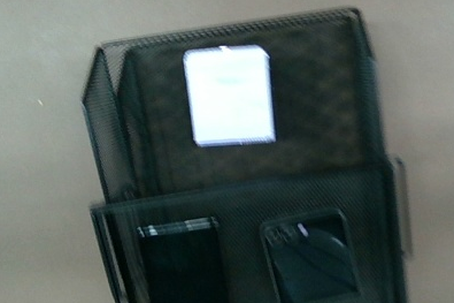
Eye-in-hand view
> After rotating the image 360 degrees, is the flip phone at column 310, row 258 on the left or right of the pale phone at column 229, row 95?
right
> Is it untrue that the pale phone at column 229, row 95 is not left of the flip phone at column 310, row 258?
yes
